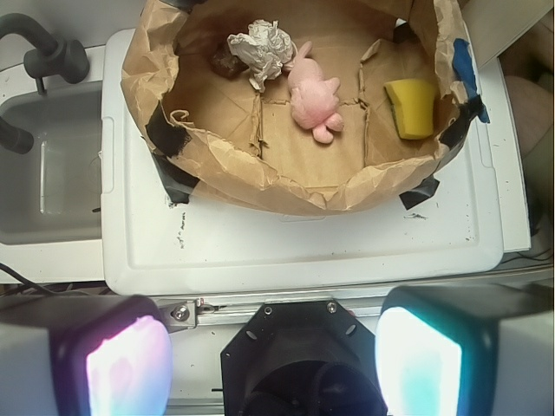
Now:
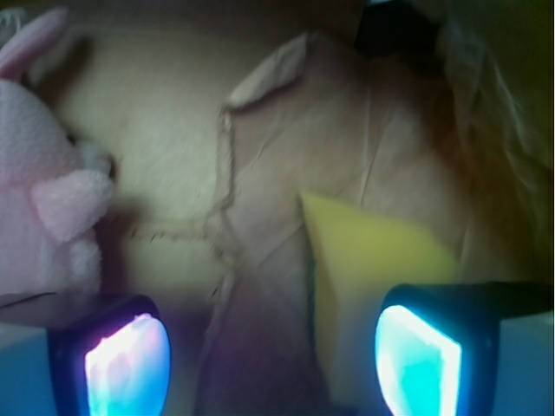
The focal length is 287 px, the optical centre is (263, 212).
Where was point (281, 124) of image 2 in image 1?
[375, 66]
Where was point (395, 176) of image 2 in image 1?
[415, 76]
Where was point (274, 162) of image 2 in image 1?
[375, 78]
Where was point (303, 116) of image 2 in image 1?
[381, 63]
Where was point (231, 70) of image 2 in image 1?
[355, 55]
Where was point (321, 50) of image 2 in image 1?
[382, 44]
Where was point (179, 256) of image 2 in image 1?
[350, 109]
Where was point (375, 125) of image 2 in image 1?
[404, 63]
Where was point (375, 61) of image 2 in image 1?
[401, 44]
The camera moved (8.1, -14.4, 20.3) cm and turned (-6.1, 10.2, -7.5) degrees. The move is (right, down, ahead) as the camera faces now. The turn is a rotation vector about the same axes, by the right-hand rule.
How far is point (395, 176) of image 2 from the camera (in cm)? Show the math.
Match in image 1: (415, 76)
Lens distortion: too large to triangulate
Estimated depth ≈ 9.9 cm
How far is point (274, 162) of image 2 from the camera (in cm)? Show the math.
Match in image 1: (375, 78)
Lens distortion: small
With the camera's turn undone = (375, 78) rotated by (6.1, -10.2, 7.5) degrees = (342, 61)
Shift in y = 61 − 162 = -101 px
Pixels from centre = 61 − 212 = -151 px
Depth = (focal length × move down − pixels from centre × move ahead) ÷ shift = (287 × (-14.4) − (-151) × 20.3) ÷ (-101) = (-4132.8 − (-3065.3)) ÷ (-101) = -1067.5 ÷ (-101) = 10.6 cm
